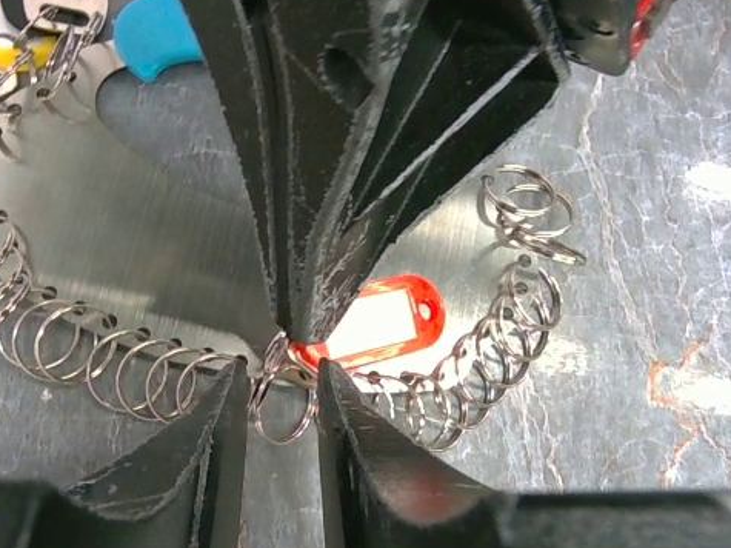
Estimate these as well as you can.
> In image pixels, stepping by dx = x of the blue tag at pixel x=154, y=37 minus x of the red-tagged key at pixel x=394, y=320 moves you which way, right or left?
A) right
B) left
B
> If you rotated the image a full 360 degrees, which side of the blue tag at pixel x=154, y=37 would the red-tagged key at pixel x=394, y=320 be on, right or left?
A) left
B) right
B
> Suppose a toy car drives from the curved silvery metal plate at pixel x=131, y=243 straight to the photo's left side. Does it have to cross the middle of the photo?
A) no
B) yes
A
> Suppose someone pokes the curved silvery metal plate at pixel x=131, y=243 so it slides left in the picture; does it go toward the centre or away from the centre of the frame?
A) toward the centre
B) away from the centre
B
